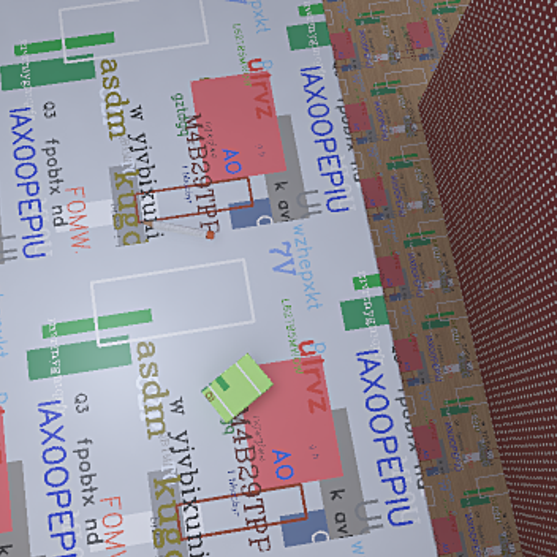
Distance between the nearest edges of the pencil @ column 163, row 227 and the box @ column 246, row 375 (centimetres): 14
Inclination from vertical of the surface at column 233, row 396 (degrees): 90
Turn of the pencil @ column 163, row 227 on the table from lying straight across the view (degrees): 10
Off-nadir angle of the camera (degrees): 15
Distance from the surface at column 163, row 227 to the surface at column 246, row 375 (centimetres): 19
